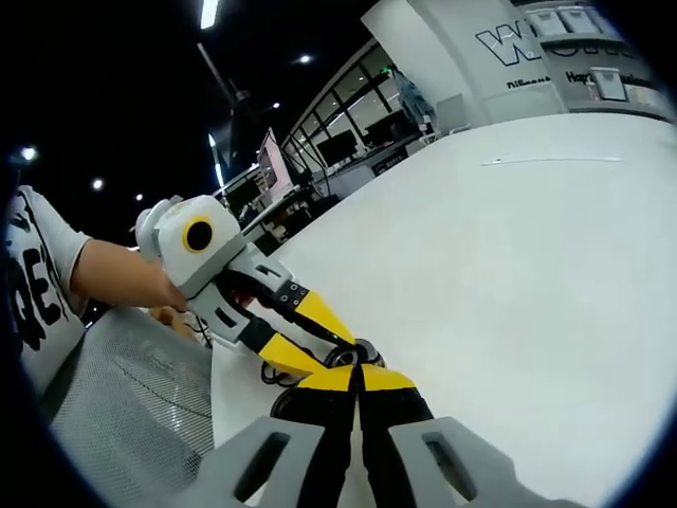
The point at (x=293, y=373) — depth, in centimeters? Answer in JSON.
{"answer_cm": 13.2}
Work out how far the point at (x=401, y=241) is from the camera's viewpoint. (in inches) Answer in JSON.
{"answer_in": 10.9}
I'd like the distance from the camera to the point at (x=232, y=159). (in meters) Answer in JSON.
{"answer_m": 0.830}
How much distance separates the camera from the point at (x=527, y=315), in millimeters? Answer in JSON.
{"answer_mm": 104}
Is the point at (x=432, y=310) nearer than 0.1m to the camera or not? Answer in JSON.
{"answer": false}
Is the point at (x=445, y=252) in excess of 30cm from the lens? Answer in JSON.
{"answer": false}
